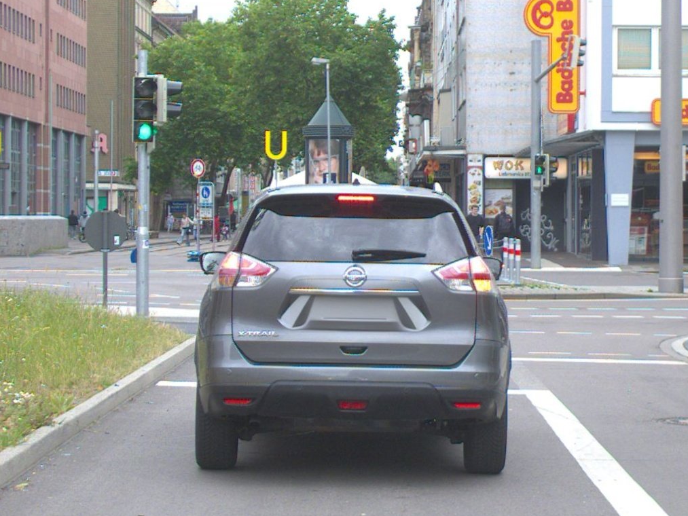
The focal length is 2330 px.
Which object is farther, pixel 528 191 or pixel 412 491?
pixel 528 191

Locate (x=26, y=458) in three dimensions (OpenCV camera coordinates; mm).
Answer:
(-1824, 1145, 13406)

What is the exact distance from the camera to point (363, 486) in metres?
13.3

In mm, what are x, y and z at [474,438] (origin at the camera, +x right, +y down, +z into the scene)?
(745, 1026, 13299)

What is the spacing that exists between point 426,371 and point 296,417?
748 millimetres

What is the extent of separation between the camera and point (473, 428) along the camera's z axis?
41.0 ft

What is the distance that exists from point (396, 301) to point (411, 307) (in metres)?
0.11

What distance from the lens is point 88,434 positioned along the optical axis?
50.4ft

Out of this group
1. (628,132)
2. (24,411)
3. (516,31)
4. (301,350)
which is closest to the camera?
(301,350)

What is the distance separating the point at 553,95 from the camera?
6409 cm

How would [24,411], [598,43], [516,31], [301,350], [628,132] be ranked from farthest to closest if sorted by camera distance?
[516,31] > [628,132] > [598,43] > [24,411] > [301,350]

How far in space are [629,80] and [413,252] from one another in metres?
51.9

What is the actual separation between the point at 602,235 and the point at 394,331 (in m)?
63.7

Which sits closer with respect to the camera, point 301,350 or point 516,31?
point 301,350

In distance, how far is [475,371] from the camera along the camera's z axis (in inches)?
493

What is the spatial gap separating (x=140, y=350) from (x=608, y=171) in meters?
50.9

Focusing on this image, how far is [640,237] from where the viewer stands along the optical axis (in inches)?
2560

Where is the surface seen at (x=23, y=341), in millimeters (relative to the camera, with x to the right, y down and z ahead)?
(-2657, 692, 19347)

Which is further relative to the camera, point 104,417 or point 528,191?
point 528,191

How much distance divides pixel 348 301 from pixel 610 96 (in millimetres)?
53201

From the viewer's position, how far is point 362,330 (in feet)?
41.2

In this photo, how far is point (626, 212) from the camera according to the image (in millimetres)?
64955

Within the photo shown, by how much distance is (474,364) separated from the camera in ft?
41.1
